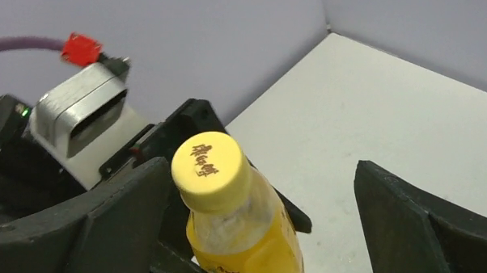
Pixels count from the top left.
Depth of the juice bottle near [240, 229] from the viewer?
16.5 cm.
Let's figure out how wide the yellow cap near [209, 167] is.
2.9 cm.
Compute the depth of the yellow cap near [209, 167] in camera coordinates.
14.4 cm.
